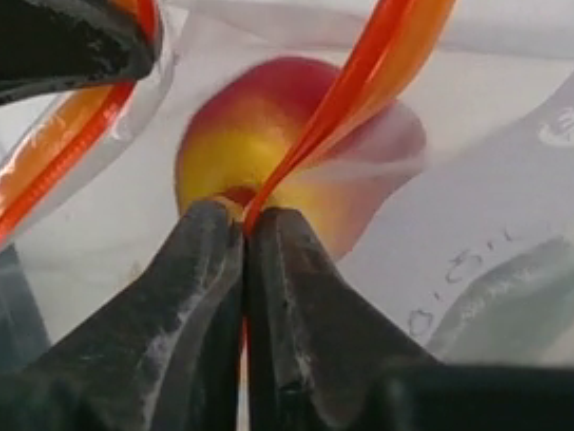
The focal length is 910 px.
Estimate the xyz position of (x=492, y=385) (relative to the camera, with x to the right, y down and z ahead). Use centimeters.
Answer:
(0.8, 0.6, 3.6)

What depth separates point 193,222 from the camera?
0.430 ft

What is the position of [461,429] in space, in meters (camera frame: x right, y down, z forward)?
(0.007, 0.008, 0.037)

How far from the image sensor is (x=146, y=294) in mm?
103

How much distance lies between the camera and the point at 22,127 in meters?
0.554

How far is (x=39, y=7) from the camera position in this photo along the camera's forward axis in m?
0.192

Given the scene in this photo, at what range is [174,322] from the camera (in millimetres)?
94

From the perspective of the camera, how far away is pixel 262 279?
11.2 centimetres

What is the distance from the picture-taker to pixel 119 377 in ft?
0.260

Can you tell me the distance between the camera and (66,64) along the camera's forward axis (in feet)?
0.665

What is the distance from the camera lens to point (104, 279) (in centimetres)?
49.2
